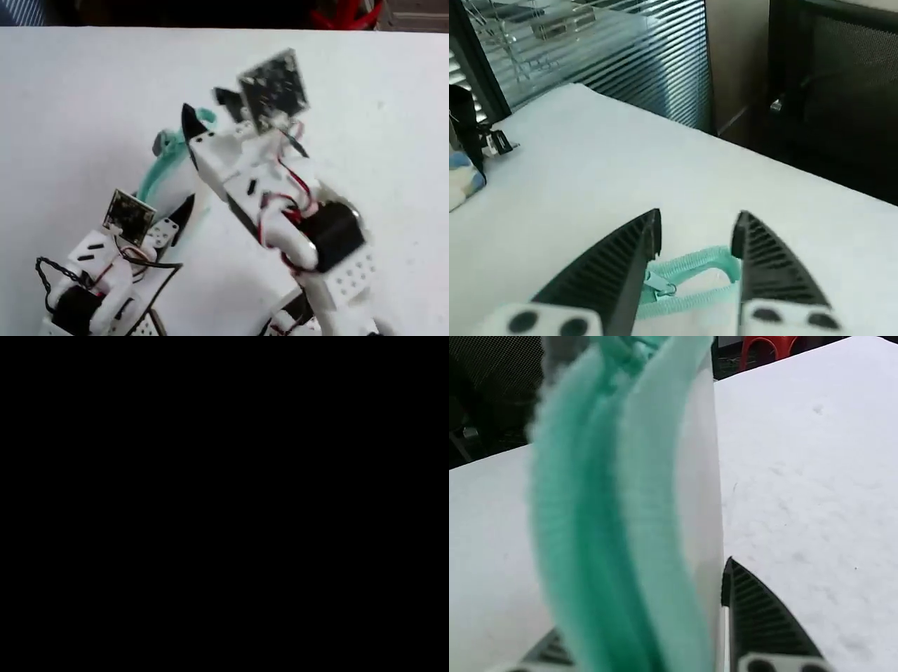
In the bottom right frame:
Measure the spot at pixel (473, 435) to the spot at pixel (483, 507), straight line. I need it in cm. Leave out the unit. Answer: 43.9
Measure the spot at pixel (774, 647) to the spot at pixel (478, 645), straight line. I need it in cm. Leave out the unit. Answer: 25.9
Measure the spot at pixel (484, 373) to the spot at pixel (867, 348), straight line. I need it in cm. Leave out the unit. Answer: 74.2
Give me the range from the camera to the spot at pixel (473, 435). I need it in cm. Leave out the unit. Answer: 70.3
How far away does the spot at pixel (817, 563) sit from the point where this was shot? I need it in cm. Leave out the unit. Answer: 27.7
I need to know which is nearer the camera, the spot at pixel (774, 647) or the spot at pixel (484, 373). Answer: spot at pixel (774, 647)
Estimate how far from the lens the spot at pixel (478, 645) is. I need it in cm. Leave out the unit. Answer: 25.2
